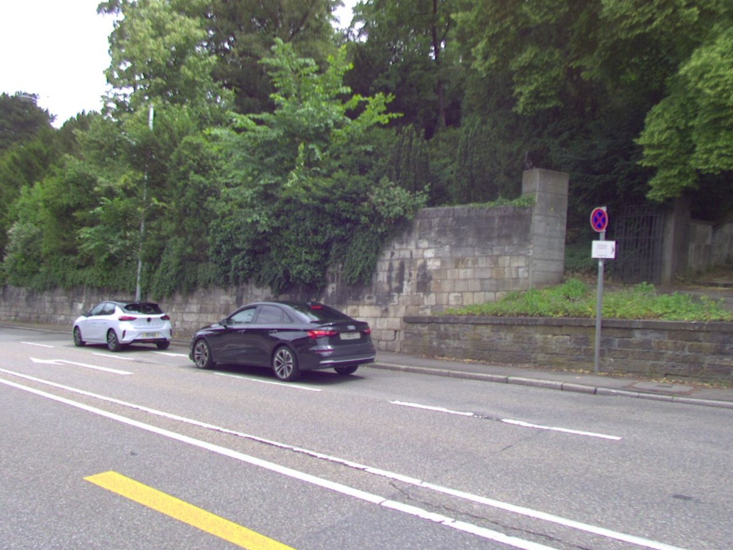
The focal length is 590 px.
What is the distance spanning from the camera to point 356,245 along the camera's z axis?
14806mm

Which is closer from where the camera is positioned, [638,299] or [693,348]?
[693,348]

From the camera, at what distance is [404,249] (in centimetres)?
1424

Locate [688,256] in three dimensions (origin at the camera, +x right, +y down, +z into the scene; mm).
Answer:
(8664, -483, 16255)

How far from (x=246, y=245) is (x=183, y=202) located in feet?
11.9

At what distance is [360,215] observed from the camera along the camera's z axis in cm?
1467

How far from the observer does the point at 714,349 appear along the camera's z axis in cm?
976

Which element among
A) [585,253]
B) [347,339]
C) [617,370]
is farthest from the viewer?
[585,253]

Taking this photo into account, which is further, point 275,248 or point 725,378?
point 275,248

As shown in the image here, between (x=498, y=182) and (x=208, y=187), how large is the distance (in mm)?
10002

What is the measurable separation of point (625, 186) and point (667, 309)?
22.2ft

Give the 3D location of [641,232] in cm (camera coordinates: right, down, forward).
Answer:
(763, -114, 1675)

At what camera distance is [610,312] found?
11.2 metres

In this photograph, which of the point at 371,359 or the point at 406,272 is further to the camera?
the point at 406,272

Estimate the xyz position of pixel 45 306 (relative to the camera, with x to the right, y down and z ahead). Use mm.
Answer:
(-17498, 1657, 31006)

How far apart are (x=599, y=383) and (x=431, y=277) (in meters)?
5.04

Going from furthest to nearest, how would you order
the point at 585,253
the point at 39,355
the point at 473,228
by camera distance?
the point at 585,253 → the point at 39,355 → the point at 473,228

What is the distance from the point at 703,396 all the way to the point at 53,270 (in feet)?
96.1

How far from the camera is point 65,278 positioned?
93.4 feet

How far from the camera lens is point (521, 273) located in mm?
13675

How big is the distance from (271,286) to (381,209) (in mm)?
5124

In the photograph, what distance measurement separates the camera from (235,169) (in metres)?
17.2

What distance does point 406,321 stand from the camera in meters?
14.0
